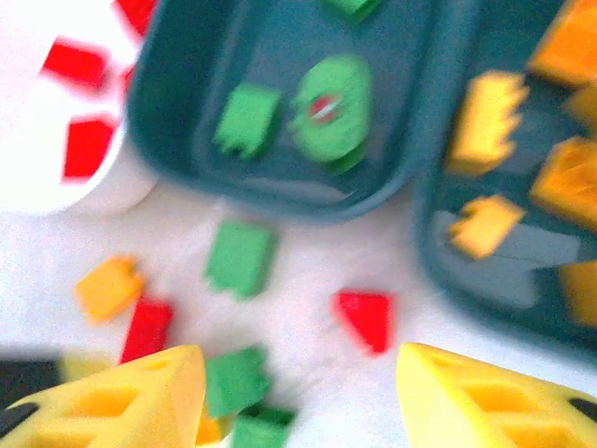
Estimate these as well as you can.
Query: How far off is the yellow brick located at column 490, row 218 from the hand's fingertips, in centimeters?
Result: 16.0cm in a straight line.
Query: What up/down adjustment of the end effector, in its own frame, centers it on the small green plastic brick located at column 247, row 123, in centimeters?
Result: Move the gripper 2.6cm up.
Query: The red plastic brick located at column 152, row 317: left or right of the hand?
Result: My answer: left.
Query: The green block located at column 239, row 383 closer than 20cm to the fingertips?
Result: Yes.
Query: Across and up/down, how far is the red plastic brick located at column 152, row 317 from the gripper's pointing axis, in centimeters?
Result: The gripper should go 8.9cm to the left and 7.8cm down.
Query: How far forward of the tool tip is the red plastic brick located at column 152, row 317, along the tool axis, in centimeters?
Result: 10.9cm.
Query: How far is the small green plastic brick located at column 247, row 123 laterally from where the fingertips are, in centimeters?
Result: Approximately 3.3cm to the left.
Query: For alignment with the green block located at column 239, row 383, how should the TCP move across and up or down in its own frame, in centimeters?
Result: The alignment correction needed for the green block located at column 239, row 383 in the gripper's own frame is 3.3cm to the left and 10.2cm down.
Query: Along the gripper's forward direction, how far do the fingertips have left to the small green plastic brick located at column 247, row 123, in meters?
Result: 0.179m from the fingertips.
